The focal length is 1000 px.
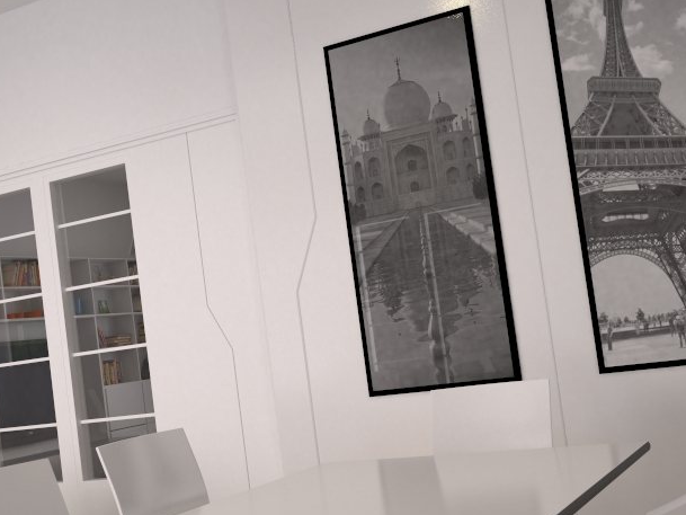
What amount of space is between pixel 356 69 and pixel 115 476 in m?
2.51

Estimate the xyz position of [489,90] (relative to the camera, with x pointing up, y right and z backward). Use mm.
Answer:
(778, 683, -4696)

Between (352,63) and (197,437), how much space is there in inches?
88.6

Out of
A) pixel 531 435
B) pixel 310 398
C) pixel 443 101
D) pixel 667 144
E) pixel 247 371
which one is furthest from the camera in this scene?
pixel 247 371

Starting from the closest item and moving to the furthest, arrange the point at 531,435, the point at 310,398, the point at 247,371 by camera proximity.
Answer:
1. the point at 531,435
2. the point at 310,398
3. the point at 247,371

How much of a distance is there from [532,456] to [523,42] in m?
2.17

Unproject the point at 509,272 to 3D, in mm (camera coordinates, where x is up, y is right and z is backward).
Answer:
(-68, 771, -4635)

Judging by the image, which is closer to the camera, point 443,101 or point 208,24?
point 443,101

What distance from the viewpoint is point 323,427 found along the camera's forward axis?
5066 millimetres

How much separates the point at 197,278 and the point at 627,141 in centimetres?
249

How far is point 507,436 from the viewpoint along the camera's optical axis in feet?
12.2

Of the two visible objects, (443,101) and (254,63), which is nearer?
(443,101)

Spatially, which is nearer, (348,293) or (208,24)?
(348,293)

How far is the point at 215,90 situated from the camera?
18.4 ft

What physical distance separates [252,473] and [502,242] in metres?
1.93

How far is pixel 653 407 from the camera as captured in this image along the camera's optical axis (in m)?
4.33

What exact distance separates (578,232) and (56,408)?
11.2 feet

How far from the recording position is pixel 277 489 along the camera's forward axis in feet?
10.5

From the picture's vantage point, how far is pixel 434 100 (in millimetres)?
4802

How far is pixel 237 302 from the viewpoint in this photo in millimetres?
5506

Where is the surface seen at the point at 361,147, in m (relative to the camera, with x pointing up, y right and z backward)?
(0.55, 0.09, -4.97)

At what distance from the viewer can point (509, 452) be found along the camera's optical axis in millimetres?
3378

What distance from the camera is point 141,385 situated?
586cm
